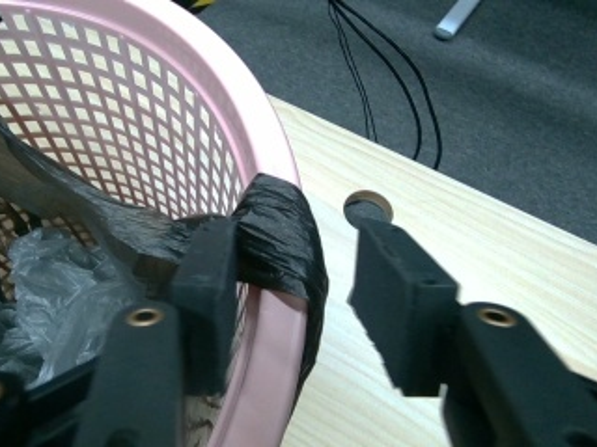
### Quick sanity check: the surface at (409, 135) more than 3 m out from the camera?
Nope.

